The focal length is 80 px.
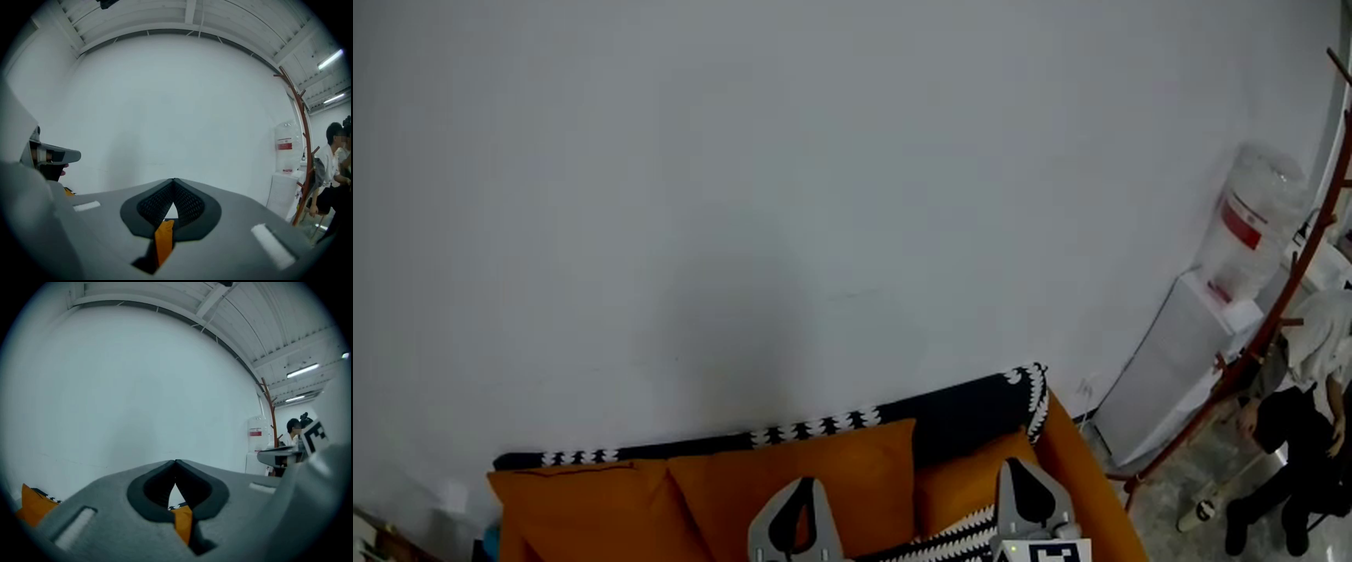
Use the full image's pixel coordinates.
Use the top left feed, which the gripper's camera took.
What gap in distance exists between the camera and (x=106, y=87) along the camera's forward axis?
530 millimetres

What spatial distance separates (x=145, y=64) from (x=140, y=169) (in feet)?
2.824

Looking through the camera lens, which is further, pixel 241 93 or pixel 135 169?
pixel 241 93

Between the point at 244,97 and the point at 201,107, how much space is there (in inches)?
18.31

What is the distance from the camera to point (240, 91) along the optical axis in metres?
0.575

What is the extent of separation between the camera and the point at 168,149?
18.96 inches

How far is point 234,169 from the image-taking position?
47.9 cm

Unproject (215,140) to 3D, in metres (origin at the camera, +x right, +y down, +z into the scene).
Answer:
(0.254, 0.016, 0.501)

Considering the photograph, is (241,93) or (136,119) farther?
(241,93)

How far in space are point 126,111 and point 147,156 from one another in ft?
1.115

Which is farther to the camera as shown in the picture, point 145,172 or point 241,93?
point 241,93

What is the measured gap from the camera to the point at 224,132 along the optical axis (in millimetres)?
512

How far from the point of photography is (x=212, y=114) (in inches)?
20.71

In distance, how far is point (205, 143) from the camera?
1.627 feet

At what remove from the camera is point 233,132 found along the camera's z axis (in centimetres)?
51.4

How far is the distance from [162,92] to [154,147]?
0.380 meters

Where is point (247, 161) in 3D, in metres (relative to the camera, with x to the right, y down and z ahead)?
(0.536, 0.174, 0.491)
